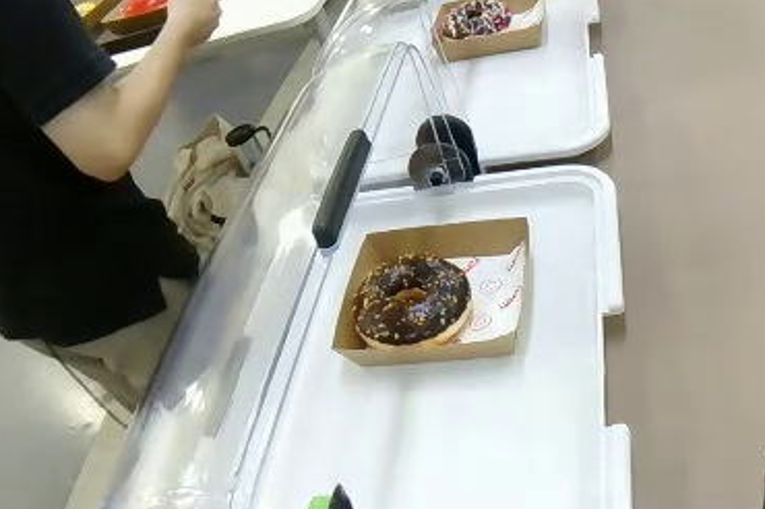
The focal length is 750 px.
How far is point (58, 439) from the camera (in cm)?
178.7
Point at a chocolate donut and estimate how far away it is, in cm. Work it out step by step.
Position in the image: (412, 305)
Edge pixels: (356, 301), (470, 301)
Size in pixels = 470 - 356 = 114 px
Physical size: about 8.9 cm
Distance = focal length * physical size / size in pixels = 750 * 8.9 / 114 = 58.6 cm
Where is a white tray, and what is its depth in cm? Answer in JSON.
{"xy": [484, 470], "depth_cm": 47.7}
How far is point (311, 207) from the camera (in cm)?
39.5
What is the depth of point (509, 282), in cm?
59.0
